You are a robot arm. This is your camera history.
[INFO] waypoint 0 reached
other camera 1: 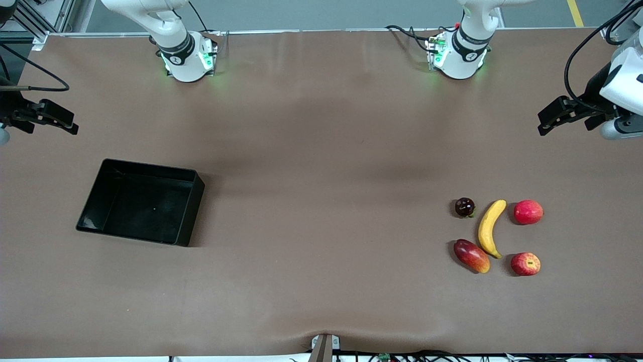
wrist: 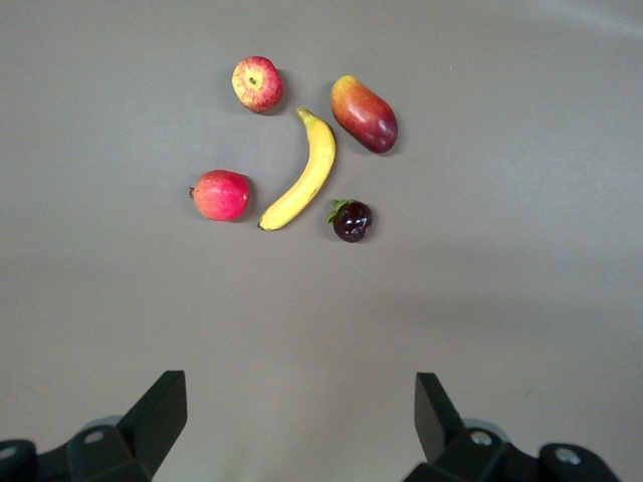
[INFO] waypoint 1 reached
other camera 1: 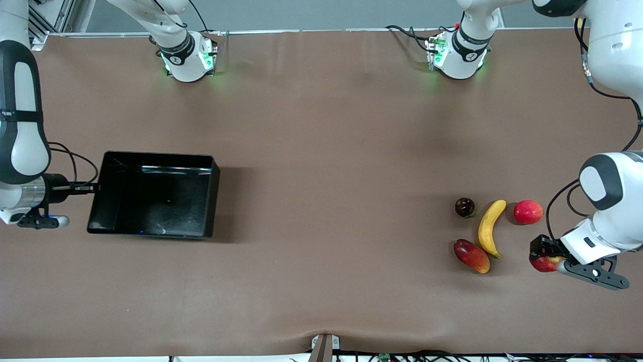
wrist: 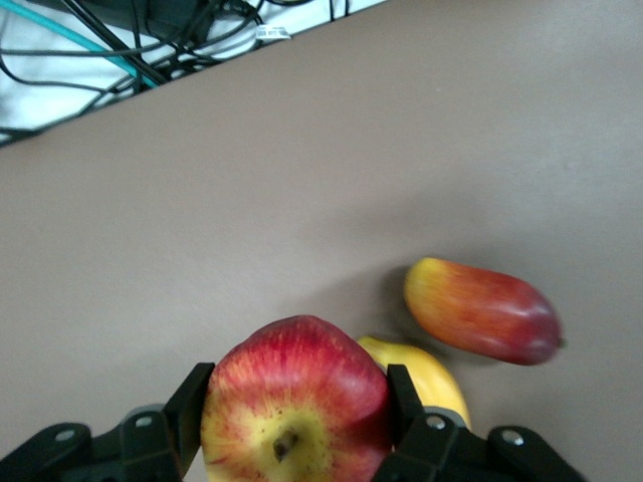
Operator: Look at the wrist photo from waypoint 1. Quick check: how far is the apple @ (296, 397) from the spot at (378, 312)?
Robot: 21.5 centimeters
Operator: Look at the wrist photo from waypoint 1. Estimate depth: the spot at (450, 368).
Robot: 32.8 centimeters
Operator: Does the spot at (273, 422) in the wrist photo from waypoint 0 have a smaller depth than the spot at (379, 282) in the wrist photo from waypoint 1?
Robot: No
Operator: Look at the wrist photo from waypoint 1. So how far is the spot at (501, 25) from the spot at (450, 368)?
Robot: 30.3 centimeters
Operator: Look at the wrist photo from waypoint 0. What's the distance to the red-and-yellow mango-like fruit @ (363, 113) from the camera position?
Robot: 53.4 centimeters
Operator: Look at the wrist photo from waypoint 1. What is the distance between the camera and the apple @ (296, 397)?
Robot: 12.4 centimeters
